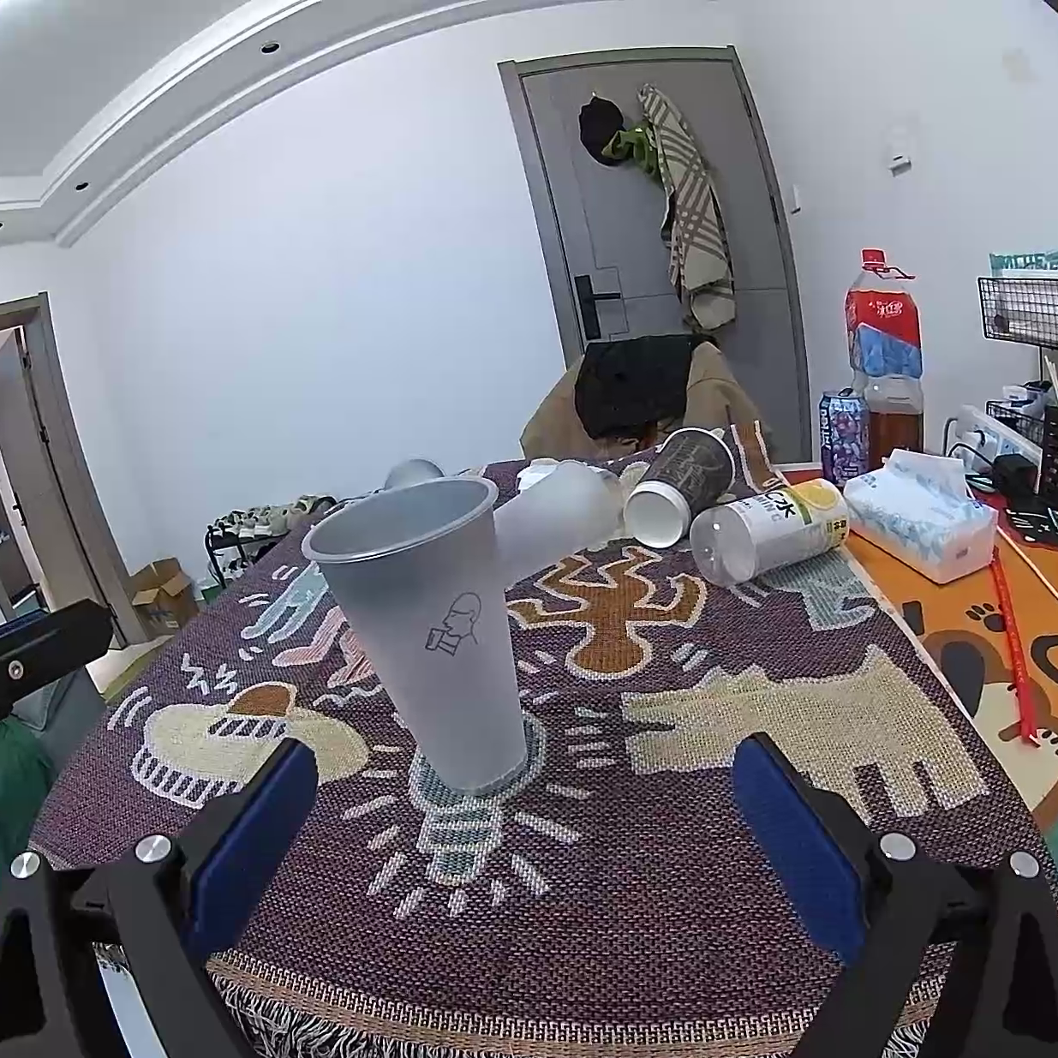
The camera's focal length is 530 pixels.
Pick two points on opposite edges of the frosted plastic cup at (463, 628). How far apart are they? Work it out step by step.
Actual size ~ 13.6 cm
Opposite edges: (383, 492), (523, 730)
Size in pixels = sqrt((523 - 383)**2 + (730 - 492)**2) = 276 px
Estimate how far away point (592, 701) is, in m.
0.313
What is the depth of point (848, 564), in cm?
38.2
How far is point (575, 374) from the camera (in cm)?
117.7
